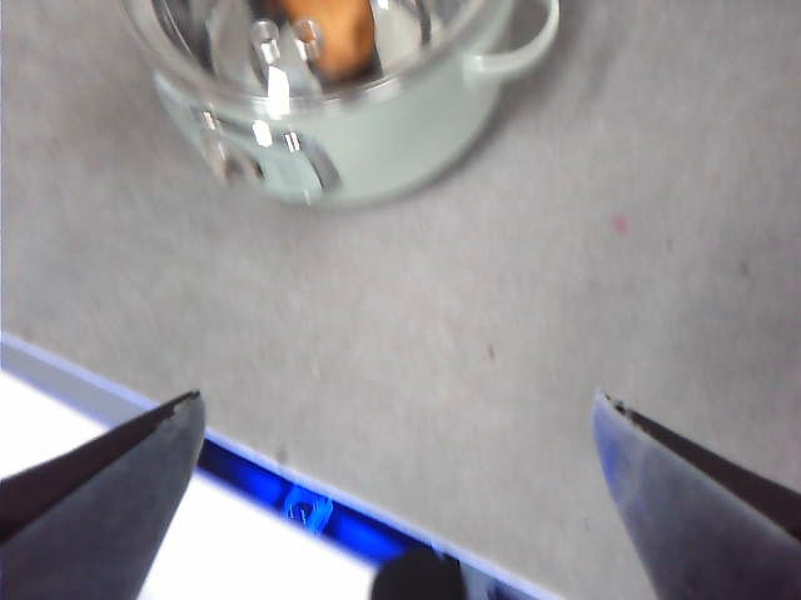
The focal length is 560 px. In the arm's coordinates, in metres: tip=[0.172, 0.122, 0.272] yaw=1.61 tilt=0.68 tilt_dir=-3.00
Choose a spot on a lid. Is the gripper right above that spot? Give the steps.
Lid: pixel (243, 56)
Where the gripper would land: (436, 451)
Gap right in the image ~ -0.142 m
Gap up in the image ~ 0.284 m
Image right, in the arm's axes = (cos(yaw), sin(yaw)) = (cos(1.61), sin(1.61)) = (-0.039, 0.999)
Image up, in the arm's axes = (-sin(yaw), cos(yaw)) = (-0.999, -0.039)
Move = gap right * image right + gap up * image up = -0.142 * (-0.039, 0.999) + 0.284 * (-0.999, -0.039) = (-0.278, -0.153) m
New position = tip + move = (0.172, 0.122) + (-0.278, -0.153) = (-0.106, -0.031) m
Length of the move = sqrt((-0.278)**2 + (-0.153)**2) = 0.317 m
Lined up (within 0.02 m)? 0.317 >= 0.02, so no
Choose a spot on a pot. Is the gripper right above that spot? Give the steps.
Pot: pixel (382, 153)
Where the gripper would land: (436, 451)
Gap right in the image ~ -0.030 m
Gap up in the image ~ 0.175 m
Image right, in the arm's axes = (cos(yaw), sin(yaw)) = (cos(1.61), sin(1.61)) = (-0.039, 0.999)
Image up, in the arm's axes = (-sin(yaw), cos(yaw)) = (-0.999, -0.039)
Move = gap right * image right + gap up * image up = -0.030 * (-0.039, 0.999) + 0.175 * (-0.999, -0.039) = (-0.174, -0.037) m
New position = tip + move = (0.172, 0.122) + (-0.174, -0.037) = (-0.002, 0.085) m
Length of the move = sqrt((-0.174)**2 + (-0.037)**2) = 0.178 m
Lined up (within 0.02 m)? 0.178 >= 0.02, so no
